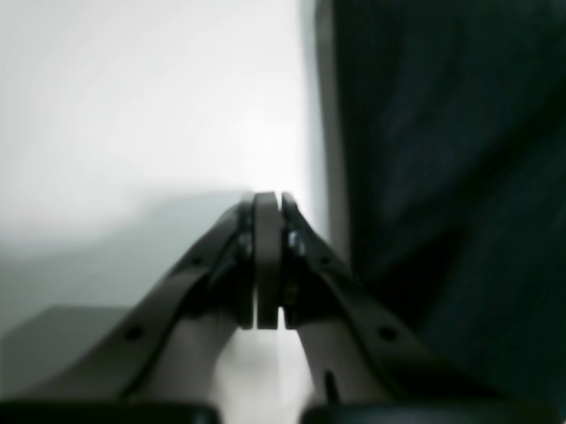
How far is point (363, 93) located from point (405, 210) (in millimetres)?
52

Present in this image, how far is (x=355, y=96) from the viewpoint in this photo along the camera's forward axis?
0.438 feet

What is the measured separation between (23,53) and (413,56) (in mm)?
153

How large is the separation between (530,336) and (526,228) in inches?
1.84

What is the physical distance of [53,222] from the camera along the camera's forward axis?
0.361ft

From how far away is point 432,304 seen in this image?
0.132 meters

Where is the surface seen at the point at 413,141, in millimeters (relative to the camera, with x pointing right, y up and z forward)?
(55, 30, 140)

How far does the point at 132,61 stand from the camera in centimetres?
11.6

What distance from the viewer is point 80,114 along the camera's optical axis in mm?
113

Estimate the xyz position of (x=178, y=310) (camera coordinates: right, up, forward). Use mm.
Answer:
(-22, -21, 67)

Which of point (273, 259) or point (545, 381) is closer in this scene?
point (273, 259)

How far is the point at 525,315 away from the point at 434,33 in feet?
0.418

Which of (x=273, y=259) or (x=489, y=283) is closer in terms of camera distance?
(x=273, y=259)

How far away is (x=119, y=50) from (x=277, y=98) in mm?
61

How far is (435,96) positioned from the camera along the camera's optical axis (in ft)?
0.473

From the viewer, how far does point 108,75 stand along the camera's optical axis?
115mm

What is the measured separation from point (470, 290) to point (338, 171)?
7.3 cm

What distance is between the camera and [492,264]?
13.9 cm

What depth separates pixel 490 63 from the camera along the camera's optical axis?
0.150 m

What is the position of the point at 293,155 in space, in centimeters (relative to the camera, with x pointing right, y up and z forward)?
(0.4, 2.2, 12.8)
